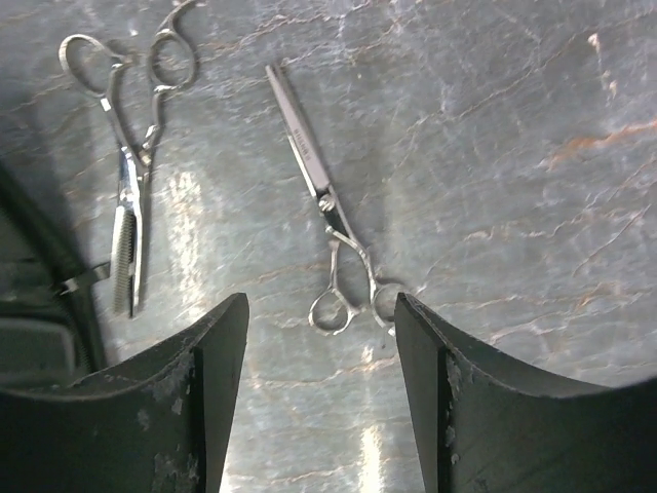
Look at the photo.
[request] Order the point at column 433, row 87 and the point at column 182, row 363 by distance to the camera: which is closest?
[reply] The point at column 182, row 363.
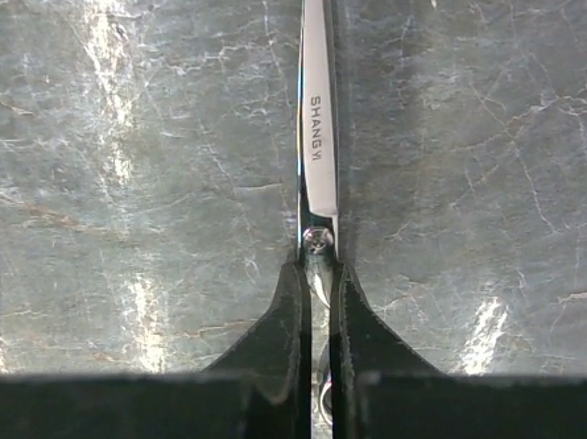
[request] Order the point at column 529, row 7 and the point at column 153, row 152 by distance to the camera: which is closest?
[reply] The point at column 529, row 7.
